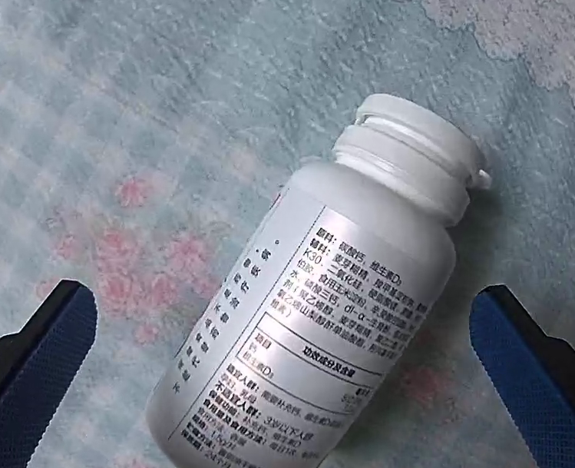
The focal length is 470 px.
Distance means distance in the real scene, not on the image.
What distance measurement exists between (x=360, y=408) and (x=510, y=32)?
0.129 metres

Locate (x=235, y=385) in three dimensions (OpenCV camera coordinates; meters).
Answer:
(-0.011, 0.034, 0.102)

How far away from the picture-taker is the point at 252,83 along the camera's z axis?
139 millimetres

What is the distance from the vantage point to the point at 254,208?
0.142m

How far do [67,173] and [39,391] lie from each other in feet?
0.259

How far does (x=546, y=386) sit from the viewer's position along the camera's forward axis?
0.247 ft

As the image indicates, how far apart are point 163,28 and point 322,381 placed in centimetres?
11.4

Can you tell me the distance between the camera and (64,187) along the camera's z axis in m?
0.140

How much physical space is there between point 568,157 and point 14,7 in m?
0.203

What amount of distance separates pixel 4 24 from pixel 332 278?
5.52 inches

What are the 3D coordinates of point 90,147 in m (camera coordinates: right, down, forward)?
(-0.063, -0.026, 0.140)

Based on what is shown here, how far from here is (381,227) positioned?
0.101m

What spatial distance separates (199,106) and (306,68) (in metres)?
0.035

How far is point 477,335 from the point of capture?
11.1 cm

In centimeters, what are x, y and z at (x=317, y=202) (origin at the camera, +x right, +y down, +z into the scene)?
(0.7, -0.7, 10.5)

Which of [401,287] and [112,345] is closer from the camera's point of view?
[401,287]

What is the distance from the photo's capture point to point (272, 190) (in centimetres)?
14.2

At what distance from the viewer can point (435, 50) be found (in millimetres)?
140

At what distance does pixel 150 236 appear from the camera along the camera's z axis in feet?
0.466

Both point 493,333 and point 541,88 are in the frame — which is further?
point 541,88

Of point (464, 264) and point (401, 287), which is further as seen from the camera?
point (464, 264)
